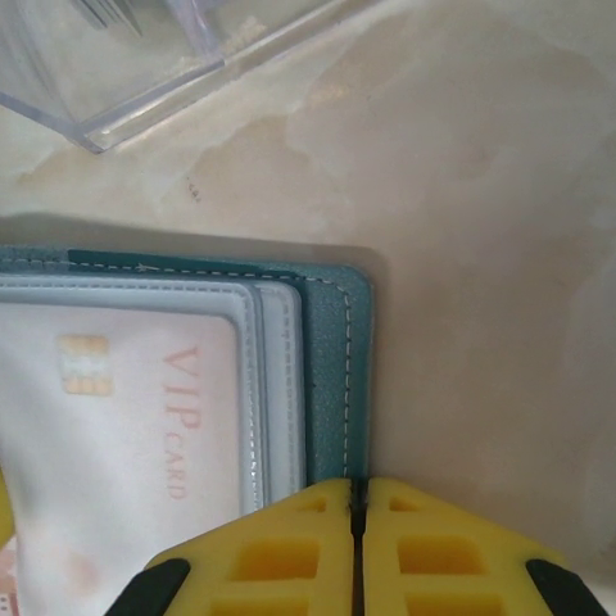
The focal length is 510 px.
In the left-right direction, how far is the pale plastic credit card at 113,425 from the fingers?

Left by 4.4 centimeters

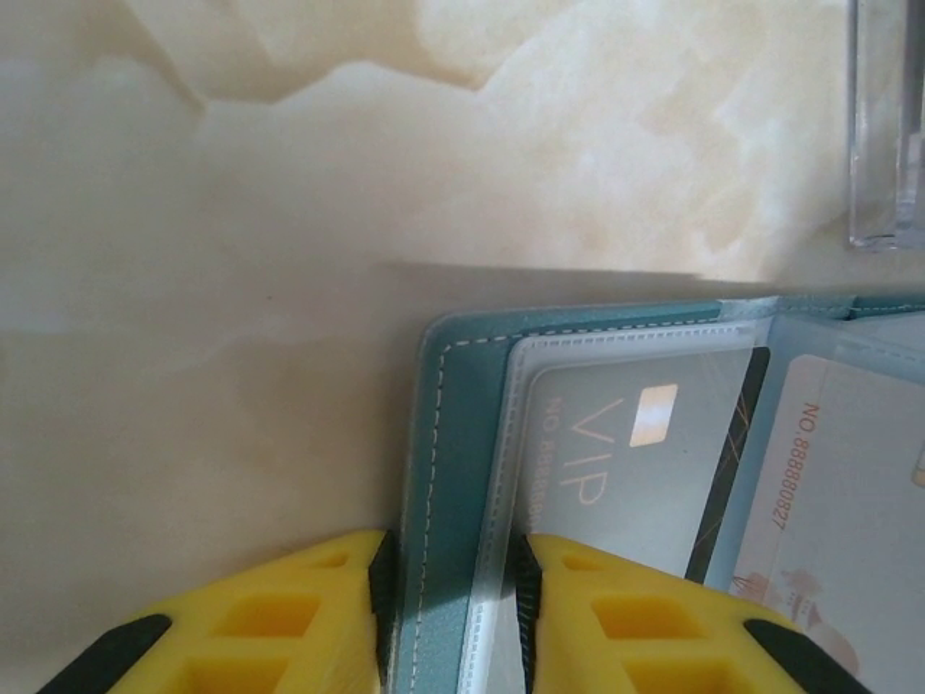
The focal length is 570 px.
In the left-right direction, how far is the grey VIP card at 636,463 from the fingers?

Right by 3.1 centimeters

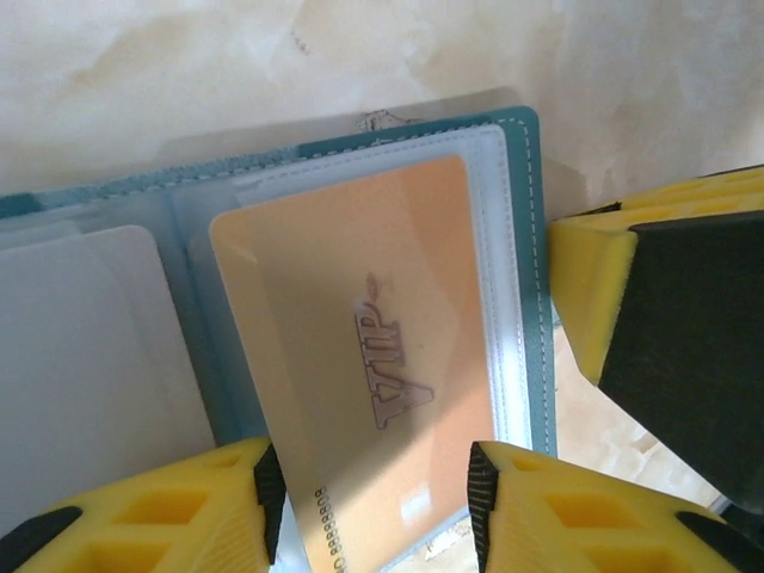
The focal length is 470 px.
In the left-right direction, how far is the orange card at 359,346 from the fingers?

Left by 0.4 centimeters

